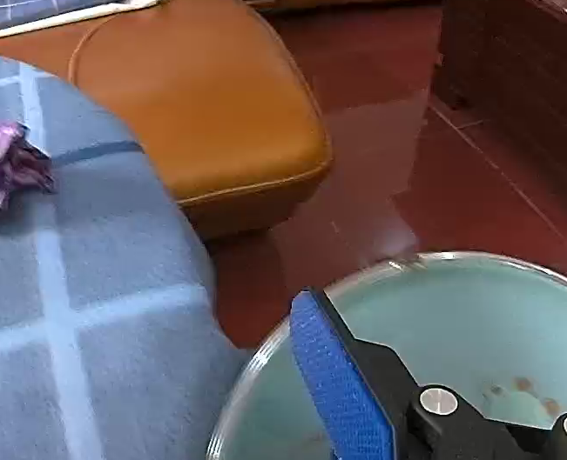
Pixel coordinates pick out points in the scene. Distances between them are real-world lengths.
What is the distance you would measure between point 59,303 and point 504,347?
22.9 cm

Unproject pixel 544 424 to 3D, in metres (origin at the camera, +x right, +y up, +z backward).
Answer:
(0.160, -0.114, -0.275)

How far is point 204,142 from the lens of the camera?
2.440ft

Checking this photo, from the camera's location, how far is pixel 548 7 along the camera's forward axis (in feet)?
3.31

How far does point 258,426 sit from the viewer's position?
7.85 inches

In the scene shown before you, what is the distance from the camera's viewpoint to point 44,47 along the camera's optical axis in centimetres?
80.9

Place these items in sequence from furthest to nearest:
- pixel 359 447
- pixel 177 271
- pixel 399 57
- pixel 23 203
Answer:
pixel 399 57
pixel 23 203
pixel 177 271
pixel 359 447

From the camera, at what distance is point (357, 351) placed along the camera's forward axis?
0.323ft

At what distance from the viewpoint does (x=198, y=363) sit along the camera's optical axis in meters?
0.19

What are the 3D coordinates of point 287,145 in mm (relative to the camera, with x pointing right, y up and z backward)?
(8, 121, -778)

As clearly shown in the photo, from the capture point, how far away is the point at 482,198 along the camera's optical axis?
4.025ft

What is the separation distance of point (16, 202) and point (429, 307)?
210 mm

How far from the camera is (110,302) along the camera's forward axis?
0.20 m

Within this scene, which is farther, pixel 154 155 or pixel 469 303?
pixel 154 155

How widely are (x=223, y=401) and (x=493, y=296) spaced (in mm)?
146

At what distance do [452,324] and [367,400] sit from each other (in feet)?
0.66

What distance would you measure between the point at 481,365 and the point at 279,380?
14.1 cm

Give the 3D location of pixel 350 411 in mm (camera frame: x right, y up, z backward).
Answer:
(13, -32, -93)

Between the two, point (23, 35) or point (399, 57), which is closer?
point (23, 35)

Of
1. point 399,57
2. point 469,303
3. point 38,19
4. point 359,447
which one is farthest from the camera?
point 399,57

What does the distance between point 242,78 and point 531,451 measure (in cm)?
78.3

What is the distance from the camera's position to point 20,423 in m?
0.16
